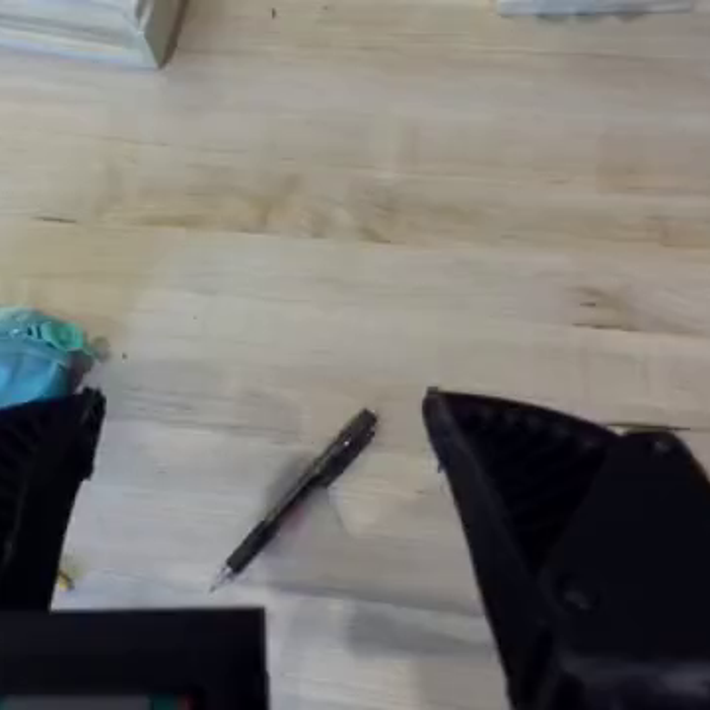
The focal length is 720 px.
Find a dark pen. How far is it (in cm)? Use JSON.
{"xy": [320, 474], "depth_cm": 44.6}
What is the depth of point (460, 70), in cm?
50.4
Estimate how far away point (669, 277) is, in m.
0.450
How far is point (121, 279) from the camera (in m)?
0.500
